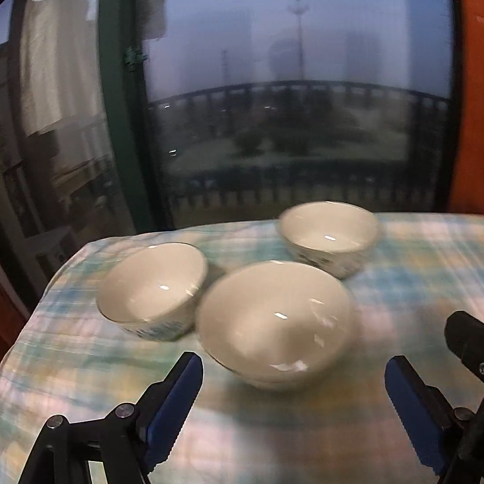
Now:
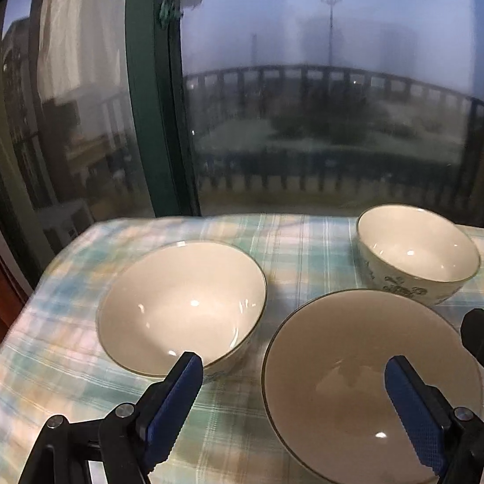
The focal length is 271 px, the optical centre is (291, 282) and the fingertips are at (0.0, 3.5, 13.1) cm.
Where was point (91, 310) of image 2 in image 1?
[89, 306]
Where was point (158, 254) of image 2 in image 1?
[136, 255]
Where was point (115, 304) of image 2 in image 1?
[107, 298]
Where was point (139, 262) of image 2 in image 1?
[123, 262]
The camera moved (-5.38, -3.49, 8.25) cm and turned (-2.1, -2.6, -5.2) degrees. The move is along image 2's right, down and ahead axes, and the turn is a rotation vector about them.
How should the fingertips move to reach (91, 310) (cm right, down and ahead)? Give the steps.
Same point in image 1: (89, 306)
Lens distortion: too large to triangulate
Depth ≈ 24.9 cm
Right of the camera ≈ -23.0 cm
Down from the camera ≈ 3.2 cm
Offset = (right, down, depth) − fingertips = (-23.0, 3.2, 24.9) − (0.0, 3.5, 13.1) = (-23.0, -0.3, 11.8) cm
Between the fingers? no
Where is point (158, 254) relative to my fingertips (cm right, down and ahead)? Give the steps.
Same point in image 1: (136, 255)
Lens distortion: too large to triangulate
Depth ≈ 21.1 cm
Right of the camera ≈ -11.4 cm
Down from the camera ≈ -2.5 cm
Offset = (right, down, depth) − fingertips = (-11.4, -2.5, 21.1) − (0.0, 3.5, 13.1) = (-11.4, -6.0, 8.0) cm
Between the fingers? no
